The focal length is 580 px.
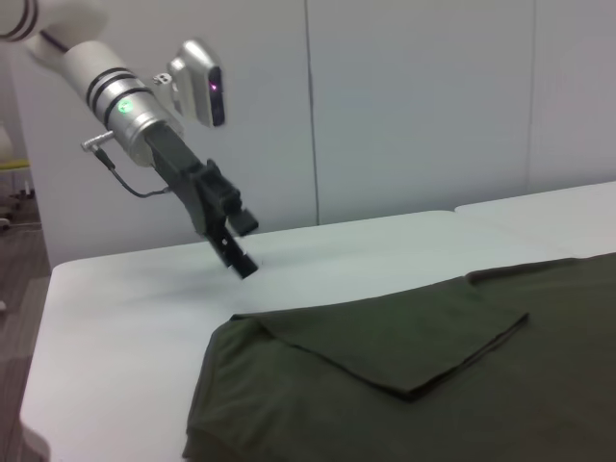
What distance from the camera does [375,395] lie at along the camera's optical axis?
0.419 meters

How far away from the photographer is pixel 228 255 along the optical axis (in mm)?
580

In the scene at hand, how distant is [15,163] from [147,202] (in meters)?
2.247

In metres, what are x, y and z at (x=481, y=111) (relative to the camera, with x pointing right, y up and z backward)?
(0.282, 0.203, -0.981)

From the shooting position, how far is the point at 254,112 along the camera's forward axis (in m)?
0.873

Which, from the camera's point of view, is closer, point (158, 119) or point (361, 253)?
point (158, 119)

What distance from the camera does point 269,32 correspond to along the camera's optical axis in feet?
2.794

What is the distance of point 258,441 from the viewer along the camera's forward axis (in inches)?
14.61

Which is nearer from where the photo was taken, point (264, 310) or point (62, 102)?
point (264, 310)

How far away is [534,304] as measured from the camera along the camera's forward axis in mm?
555

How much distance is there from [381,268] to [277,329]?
20.4 centimetres

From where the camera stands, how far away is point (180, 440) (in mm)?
384

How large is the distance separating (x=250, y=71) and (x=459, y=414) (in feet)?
2.019

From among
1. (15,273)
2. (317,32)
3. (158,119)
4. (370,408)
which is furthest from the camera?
(15,273)

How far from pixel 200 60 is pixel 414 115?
1.498 ft

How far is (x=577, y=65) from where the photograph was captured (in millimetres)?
1009

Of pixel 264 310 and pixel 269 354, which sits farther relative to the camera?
pixel 264 310

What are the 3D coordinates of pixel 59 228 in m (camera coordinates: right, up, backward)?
(-0.363, 0.006, -0.839)

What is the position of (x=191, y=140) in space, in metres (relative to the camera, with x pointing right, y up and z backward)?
(-0.180, 0.136, -0.858)

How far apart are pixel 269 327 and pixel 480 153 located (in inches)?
24.46

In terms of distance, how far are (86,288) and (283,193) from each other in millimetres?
349

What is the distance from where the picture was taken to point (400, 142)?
95.4cm

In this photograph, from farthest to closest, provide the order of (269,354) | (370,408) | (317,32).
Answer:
(317,32) → (269,354) → (370,408)
